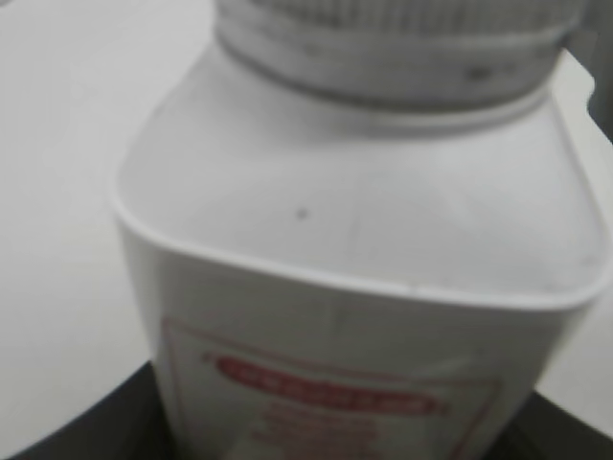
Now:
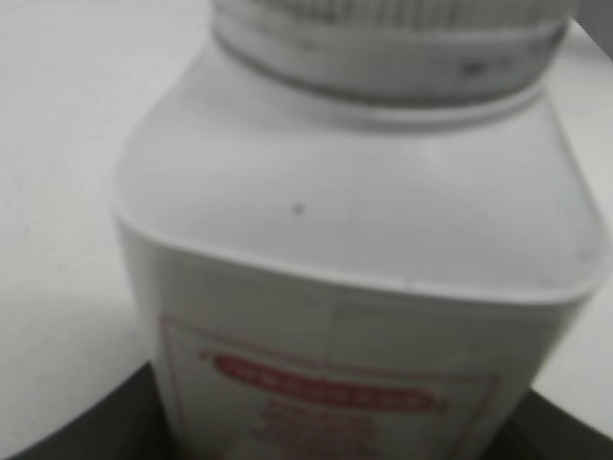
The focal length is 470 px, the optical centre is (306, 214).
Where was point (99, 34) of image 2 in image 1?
[125, 75]
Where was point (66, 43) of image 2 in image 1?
[103, 87]
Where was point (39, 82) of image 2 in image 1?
[91, 119]
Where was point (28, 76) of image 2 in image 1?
[82, 115]
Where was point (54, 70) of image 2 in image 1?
[99, 108]
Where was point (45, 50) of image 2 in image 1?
[88, 94]
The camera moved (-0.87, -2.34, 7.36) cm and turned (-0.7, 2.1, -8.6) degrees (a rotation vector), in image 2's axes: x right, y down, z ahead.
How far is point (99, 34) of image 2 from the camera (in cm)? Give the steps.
Same point in image 1: (125, 75)
Lens distortion: small
Without the rotation = (125, 75) rotated by (0.7, -2.1, 8.6) degrees = (128, 39)
Shift in x = 128 - 99 = 29 px
Pixels from centre = 128 - 306 = -178 px
Depth = (focal length * move right - pixels from centre * move ahead) / shift = (470 * (-0.87) - (-178) * 7.36) / 29 = (-408.9 - (-1310.08)) / 29 = 901.18 / 29 = 31.1 cm
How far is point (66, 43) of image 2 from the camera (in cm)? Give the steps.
Same point in image 1: (103, 87)
Lens distortion: small
Without the rotation = (103, 87) rotated by (0.7, -2.1, 8.6) degrees = (104, 48)
Shift in x = 104 - 66 = 38 px
Pixels from centre = 104 - 306 = -202 px
Depth = (focal length * move right - pixels from centre * move ahead) / shift = (470 * (-0.87) - (-202) * 7.36) / 38 = (-408.9 - (-1486.72)) / 38 = 1077.82 / 38 = 28.4 cm
